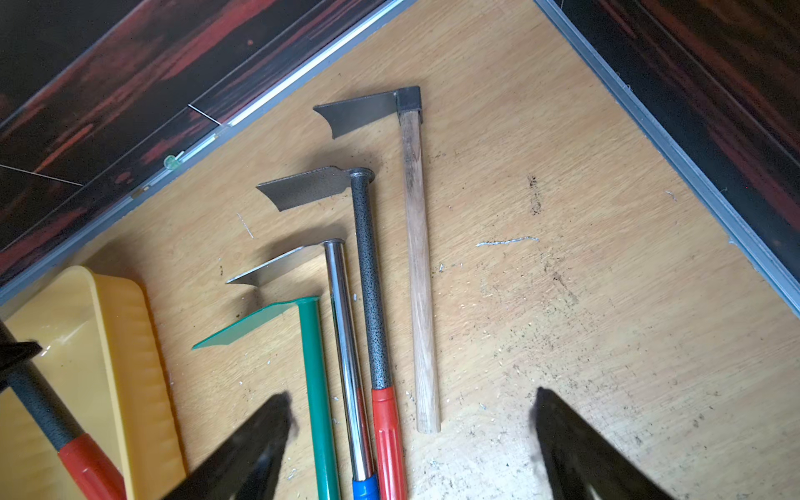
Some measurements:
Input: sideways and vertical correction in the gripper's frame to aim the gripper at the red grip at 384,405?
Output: Aligning the claw with the red grip at 384,405 in the end effector's frame takes 2.3 cm left and 17.8 cm down.
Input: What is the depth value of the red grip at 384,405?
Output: The camera is 29.0 cm from the red grip at 384,405.
